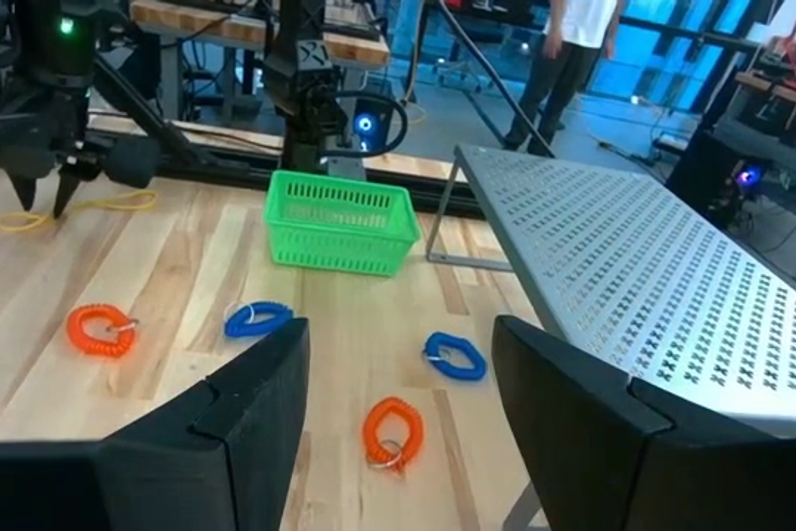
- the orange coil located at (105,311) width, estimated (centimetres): 5.1
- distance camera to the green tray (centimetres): 47.1
